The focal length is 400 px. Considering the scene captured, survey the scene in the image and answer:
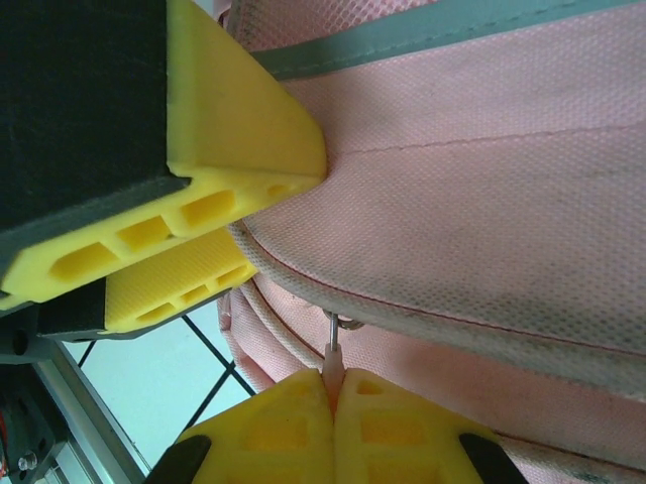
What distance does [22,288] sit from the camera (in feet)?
0.20

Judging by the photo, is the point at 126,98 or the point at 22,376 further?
the point at 22,376

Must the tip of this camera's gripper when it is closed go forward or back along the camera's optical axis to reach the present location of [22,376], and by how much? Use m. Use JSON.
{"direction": "forward", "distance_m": 0.220}

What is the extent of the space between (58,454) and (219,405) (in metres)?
0.17

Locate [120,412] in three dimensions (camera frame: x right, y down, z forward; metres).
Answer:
(-0.142, 0.117, 0.277)

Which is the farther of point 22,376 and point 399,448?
point 22,376

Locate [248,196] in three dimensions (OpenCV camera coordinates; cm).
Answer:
(-1.3, -0.9, 7.1)

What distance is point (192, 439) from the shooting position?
0.06 metres

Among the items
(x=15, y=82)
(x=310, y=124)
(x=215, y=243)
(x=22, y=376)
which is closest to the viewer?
(x=15, y=82)

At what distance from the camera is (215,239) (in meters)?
0.11

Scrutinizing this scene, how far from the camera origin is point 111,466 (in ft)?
0.92

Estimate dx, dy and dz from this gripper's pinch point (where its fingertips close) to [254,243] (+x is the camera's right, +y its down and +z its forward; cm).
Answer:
(-1.9, -3.5, 0.7)

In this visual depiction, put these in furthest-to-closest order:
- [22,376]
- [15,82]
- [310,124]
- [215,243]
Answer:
[22,376] → [215,243] → [310,124] → [15,82]

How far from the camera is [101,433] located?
0.29 meters

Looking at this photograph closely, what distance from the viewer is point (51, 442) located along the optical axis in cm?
29.2

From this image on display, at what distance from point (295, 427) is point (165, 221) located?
0.138ft

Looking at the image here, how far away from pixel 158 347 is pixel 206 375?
42mm

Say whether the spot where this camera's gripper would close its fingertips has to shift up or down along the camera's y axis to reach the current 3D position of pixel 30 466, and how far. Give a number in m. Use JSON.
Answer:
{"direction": "down", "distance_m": 0.131}

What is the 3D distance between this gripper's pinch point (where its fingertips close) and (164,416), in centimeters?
21.3

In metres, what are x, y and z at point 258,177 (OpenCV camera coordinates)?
(-0.011, -0.011, 0.066)

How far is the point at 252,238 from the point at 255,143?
0.126 feet

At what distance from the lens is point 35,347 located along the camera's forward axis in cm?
10.5

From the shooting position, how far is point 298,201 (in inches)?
3.62

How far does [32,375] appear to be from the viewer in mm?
317

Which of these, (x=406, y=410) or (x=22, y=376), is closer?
(x=406, y=410)

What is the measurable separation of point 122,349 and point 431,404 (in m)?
0.26

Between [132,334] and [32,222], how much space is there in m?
0.08
